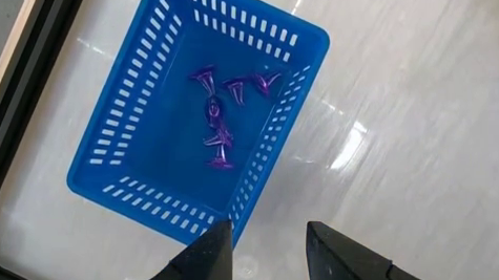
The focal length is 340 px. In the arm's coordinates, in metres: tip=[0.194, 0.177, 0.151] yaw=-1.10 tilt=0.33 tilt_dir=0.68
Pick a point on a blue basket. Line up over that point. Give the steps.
Blue basket: pixel (142, 184)
Spot straight below the gripper: (267, 195)
Gap right in the picture ≈ -0.093 m
Gap up in the picture ≈ 0.009 m
Picture right, in the arm's axes = (cos(yaw), sin(yaw)) = (cos(-1.10), sin(-1.10)) = (0.454, -0.891)
Picture up, in the arm's axes = (-sin(yaw), cos(yaw)) = (0.891, 0.454)
Move = gap right * picture right + gap up * picture up = -0.093 * (0.454, -0.891) + 0.009 * (0.891, 0.454) = (-0.034, 0.087) m
Target = tip + move = (0.194, 0.177) + (-0.034, 0.087) = (0.160, 0.264) m
Length of the move = sqrt((-0.034)^2 + 0.087^2) = 0.093 m
Already lined up (within 0.02 m)? 0.093 >= 0.02, so no
